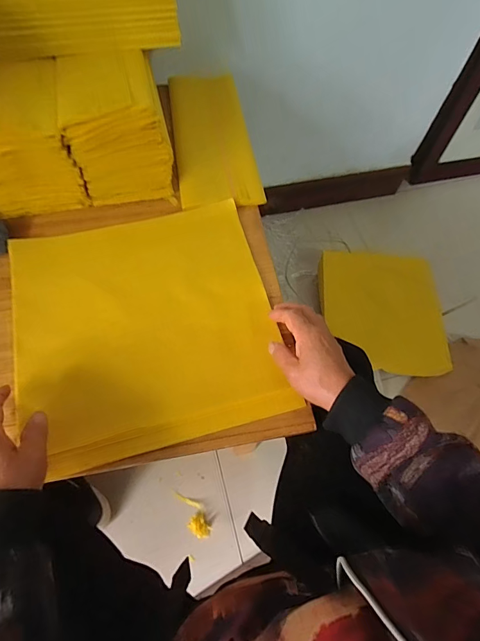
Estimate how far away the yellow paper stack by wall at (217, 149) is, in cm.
61.0
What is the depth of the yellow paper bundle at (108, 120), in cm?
52.5
